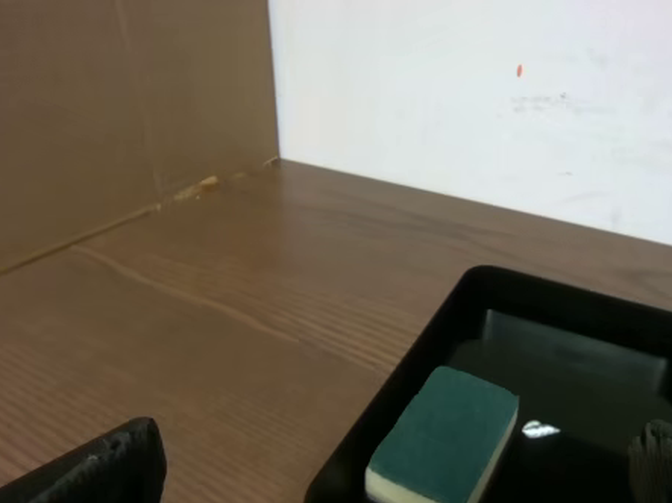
(1) Q: lateral offset of the green scouring sponge at pixel (437,453) from the end effector's fingertips. Report lengths in centimetres. Just the number. Positive means right.
Solution: 2
(2) Say whether I should move up or down, in my camera's view, to point at the green scouring sponge at pixel (437,453).
Solution: down
(3) What is the depth gap between the gripper fingertips and the green scouring sponge at pixel (437,453), along the approach direction only in centimetres? Just the number.
Solution: 13
